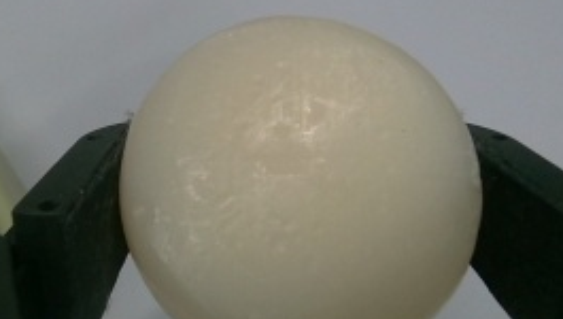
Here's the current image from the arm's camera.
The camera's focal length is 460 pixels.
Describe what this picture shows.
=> A smooth, round, cream-coloured object sits between two dark gripper fingers against a plain, pale grey background.
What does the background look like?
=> A plain, pale grey surface
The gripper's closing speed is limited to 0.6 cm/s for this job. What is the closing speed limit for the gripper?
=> The gripper's closing speed is limited to 0.6 cm/s.
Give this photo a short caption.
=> Round cream object between dark gripper fingers
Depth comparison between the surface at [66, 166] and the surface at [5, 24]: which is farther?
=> surface at [5, 24]
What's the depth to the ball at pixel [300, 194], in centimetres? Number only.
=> 7.0
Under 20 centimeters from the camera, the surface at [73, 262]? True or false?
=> true
